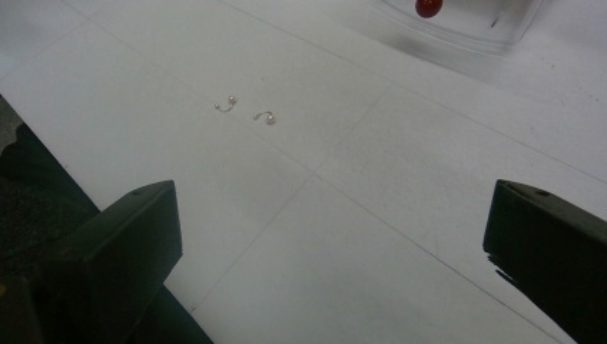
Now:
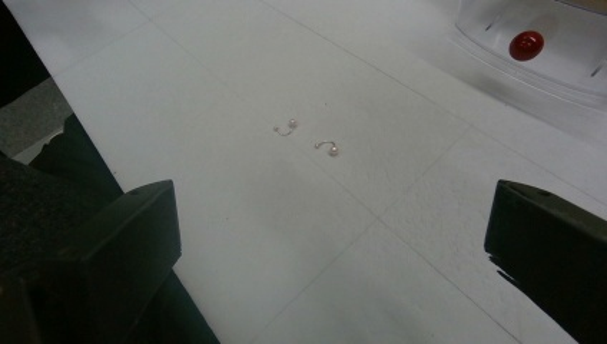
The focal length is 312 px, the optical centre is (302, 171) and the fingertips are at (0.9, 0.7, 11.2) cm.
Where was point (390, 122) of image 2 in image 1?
[320, 88]
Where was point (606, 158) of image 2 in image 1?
[506, 96]
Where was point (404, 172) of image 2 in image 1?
[335, 130]
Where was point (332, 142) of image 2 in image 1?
[268, 112]
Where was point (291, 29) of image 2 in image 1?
[225, 13]
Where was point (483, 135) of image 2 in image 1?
[403, 89]
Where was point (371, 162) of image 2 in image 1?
[305, 125]
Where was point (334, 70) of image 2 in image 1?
[267, 47]
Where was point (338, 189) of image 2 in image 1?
[277, 153]
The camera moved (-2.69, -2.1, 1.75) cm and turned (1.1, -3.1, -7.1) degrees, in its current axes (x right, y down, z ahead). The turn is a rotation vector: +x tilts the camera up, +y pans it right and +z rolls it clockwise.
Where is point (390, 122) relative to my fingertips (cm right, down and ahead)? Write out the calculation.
In image 1: (320, 88)
Lens distortion: small
Without the rotation = (320, 88) rotated by (-1.1, 3.1, 7.1) degrees = (347, 98)
Shift in x = 347 − 390 = -43 px
Pixels from centre = 347 − 302 = 45 px
Depth = (focal length × move right − pixels from centre × move ahead) ÷ shift = (312 × (-2.69) − 45 × 1.75) ÷ (-43) = (-839.28 − 78.75) ÷ (-43) = -918.03 ÷ (-43) = 21.3 cm
Right of the camera = (x − centre x) × depth ÷ focal length = (390 − 302) × 21.3 ÷ 312 = 6.0 cm
Down from the camera = (y − centre y) × depth ÷ focal length = (122 − 171) × 21.3 ÷ 312 = -3.3 cm
Offset = (right, down, depth) − fingertips = (6.0, -3.3, 21.3) − (0.9, 0.7, 11.2) = (5.1, -4.0, 10.1) cm
Between the fingers? no
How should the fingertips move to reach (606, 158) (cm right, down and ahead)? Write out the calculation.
In image 1: (506, 96)
Lens distortion: small
Without the rotation = (506, 96) rotated by (-1.1, 3.1, 7.1) degrees = (538, 127)
Shift in x = 538 − 606 = -68 px
Pixels from centre = 538 − 302 = 236 px
Depth = (focal length × move right − pixels from centre × move ahead) ÷ shift = (312 × (-2.69) − 236 × 1.75) ÷ (-68) = (-839.28 − 413) ÷ (-68) = -1252.28 ÷ (-68) = 18.4 cm
Right of the camera = (x − centre x) × depth ÷ focal length = (606 − 302) × 18.4 ÷ 312 = 17.9 cm
Down from the camera = (y − centre y) × depth ÷ focal length = (158 − 171) × 18.4 ÷ 312 = -0.8 cm
Offset = (right, down, depth) − fingertips = (17.9, -0.8, 18.4) − (0.9, 0.7, 11.2) = (17.0, -1.5, 7.2) cm
Between the fingers? no
